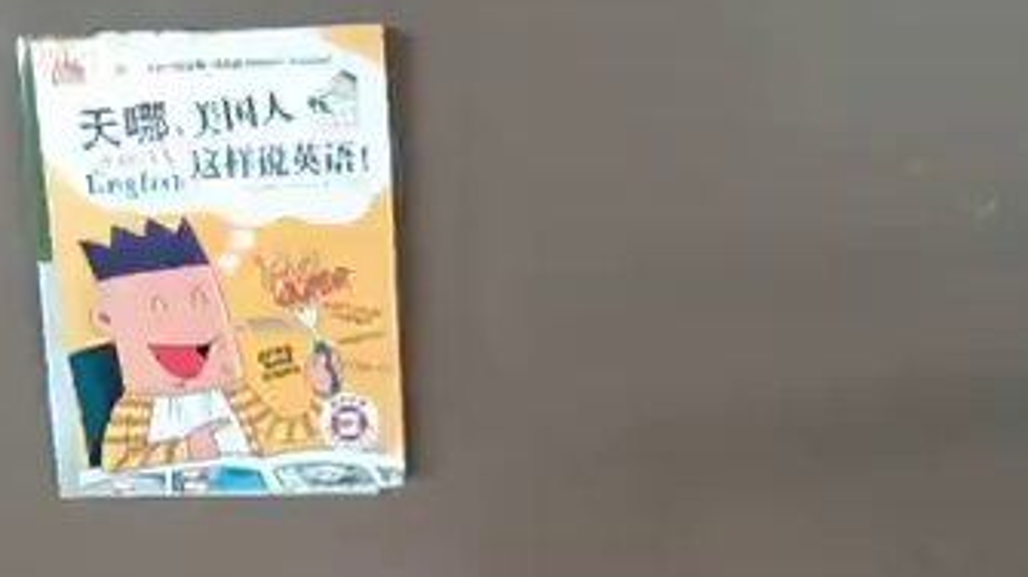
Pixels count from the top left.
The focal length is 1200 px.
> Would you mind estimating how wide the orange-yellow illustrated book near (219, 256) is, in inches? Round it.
7 in.
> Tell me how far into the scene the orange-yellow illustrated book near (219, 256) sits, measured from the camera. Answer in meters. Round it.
0.59 m.
